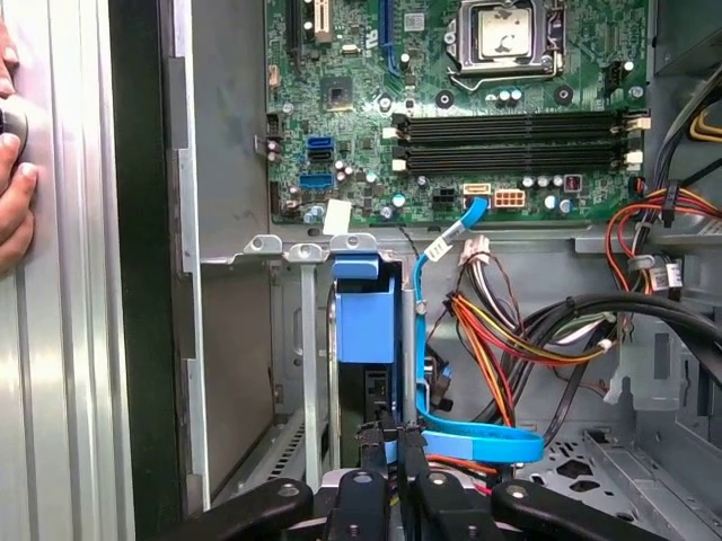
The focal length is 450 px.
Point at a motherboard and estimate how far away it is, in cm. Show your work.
Pixel: (412, 107)
Endpoints: (267, 112), (648, 112)
Size in pixels = 648 - 267 = 381 px
True size ≈ 24.2 cm
Depth = focal length × true size / size in pixels = 450 × 24.2 / 381 = 28.6 cm
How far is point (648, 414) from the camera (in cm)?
28.6
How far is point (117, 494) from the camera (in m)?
0.361
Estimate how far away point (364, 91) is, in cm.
30.1
